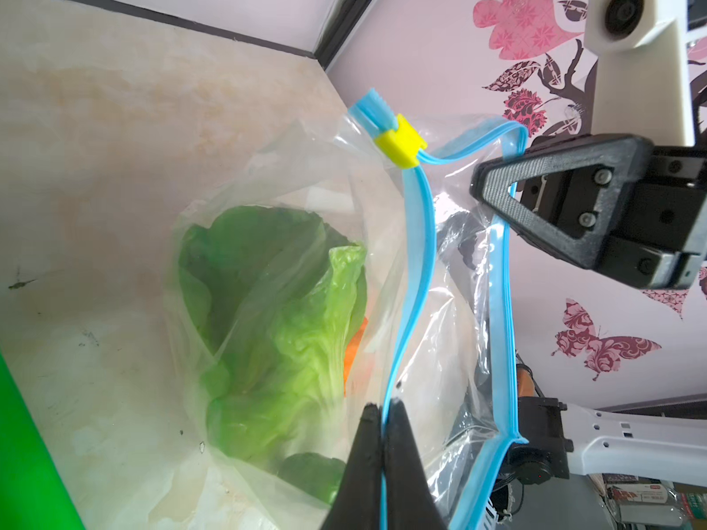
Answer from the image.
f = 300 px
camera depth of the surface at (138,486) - 241 millimeters
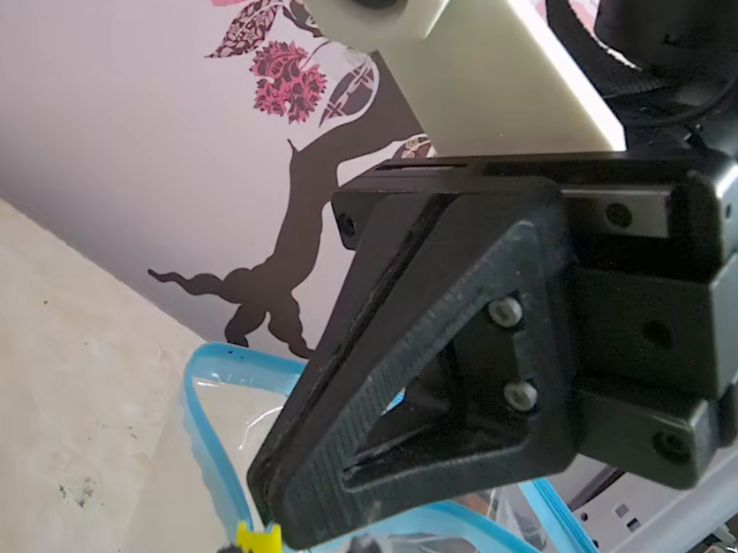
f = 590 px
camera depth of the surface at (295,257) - 709 millimeters
